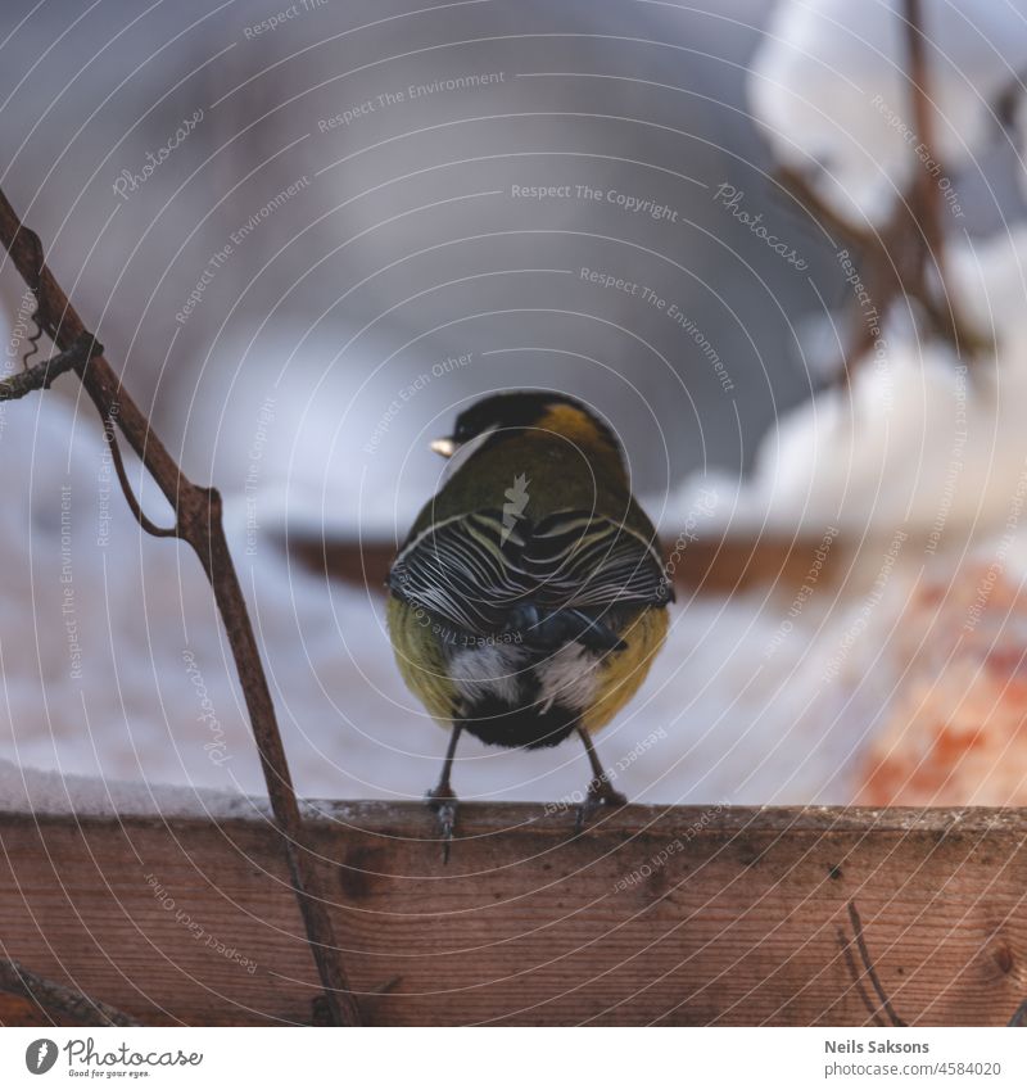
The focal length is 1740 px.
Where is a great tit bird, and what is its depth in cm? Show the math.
Location: (529, 587)
Opposite edges: (444, 849), (541, 394)
Size in pixels = sqrt((541 - 444)^2 + (849 - 394)^2) = 465 px
Physical size: about 10.3 cm
Distance = focal length * physical size / size in pixels = 1740 * 10.3 / 465 = 38.5 cm
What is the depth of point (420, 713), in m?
0.395
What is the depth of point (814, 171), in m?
0.401
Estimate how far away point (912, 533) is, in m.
0.399
